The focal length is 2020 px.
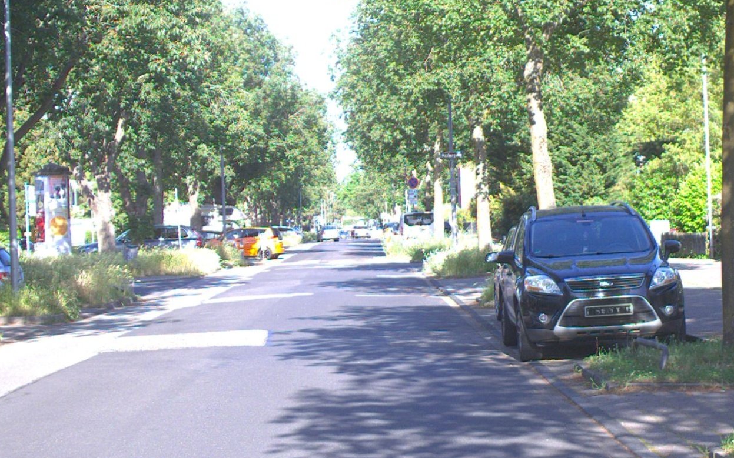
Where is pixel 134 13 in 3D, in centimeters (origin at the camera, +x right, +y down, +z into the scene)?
(-476, -438, 4137)

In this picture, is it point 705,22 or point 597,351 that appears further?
point 705,22

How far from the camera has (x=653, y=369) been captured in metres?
17.7

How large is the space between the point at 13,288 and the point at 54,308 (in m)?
0.92

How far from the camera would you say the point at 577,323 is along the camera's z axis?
70.5ft

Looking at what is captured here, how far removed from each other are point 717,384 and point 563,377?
3093 mm

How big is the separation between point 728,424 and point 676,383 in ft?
8.74

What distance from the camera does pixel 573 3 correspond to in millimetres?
33816

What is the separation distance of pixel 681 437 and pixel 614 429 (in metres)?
0.97

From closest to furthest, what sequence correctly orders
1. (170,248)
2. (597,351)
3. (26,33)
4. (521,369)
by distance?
(521,369) → (597,351) → (26,33) → (170,248)

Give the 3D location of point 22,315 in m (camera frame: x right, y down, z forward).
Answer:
(-6.03, 1.50, 35.35)

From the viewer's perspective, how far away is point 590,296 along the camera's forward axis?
21.4m

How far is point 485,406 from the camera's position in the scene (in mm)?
16747

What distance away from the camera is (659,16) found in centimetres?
3496

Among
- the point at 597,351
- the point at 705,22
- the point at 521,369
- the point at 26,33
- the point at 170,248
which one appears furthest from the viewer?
the point at 170,248

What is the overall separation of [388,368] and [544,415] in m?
4.90

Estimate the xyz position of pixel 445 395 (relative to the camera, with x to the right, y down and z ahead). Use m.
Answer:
(0.69, 1.46, 17.65)

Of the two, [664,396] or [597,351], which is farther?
[597,351]

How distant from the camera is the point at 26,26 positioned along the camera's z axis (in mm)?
36631

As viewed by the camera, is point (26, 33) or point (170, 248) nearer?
point (26, 33)

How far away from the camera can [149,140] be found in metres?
67.4

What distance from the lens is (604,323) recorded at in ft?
70.7

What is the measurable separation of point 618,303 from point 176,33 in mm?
22422
